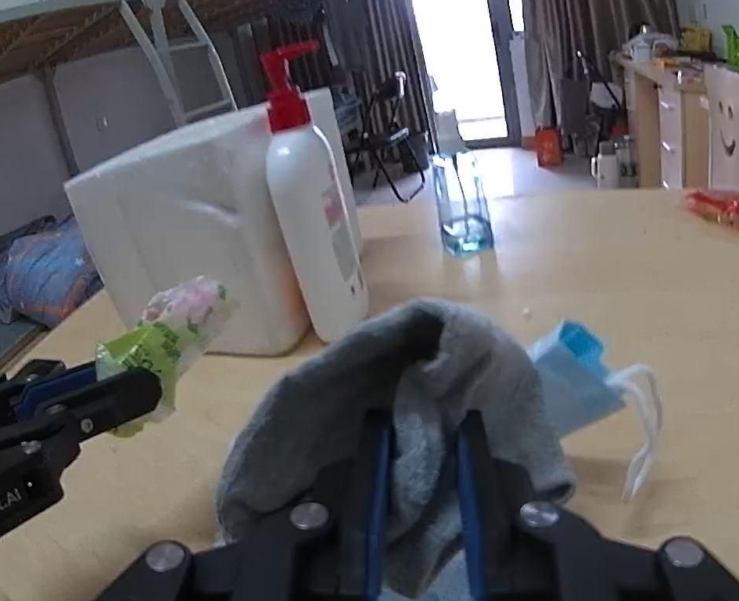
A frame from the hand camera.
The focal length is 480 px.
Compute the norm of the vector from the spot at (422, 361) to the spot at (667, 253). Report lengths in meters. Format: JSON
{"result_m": 0.32}
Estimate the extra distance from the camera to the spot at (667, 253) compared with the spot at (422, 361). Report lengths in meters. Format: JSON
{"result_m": 0.22}
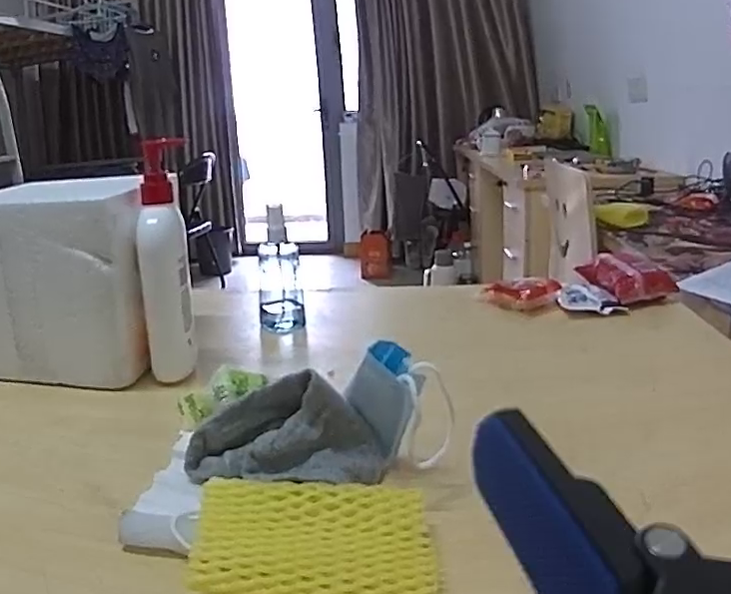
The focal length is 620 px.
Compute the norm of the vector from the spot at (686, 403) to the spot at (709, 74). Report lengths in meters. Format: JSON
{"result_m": 1.44}
